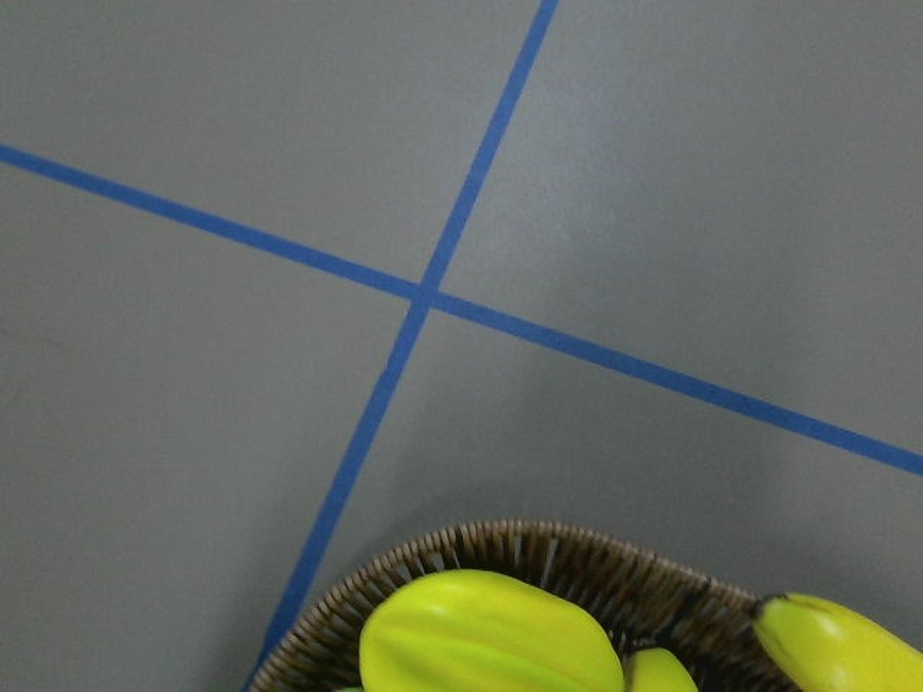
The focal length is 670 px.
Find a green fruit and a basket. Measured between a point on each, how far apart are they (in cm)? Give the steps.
Green fruit: pixel (459, 630), depth ≈ 23.8 cm
Basket: pixel (645, 599), depth ≈ 28.0 cm
Difference in the image plane ≈ 7.8 cm
Depth difference = 28.0 − 23.8 = 4.2 cm
Distance = √(difference in the image plane² + depth difference²) = √(7.8² + 4.2²) = 8.9 cm
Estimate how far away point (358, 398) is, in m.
0.334
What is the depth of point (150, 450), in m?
0.325
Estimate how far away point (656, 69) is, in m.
0.393
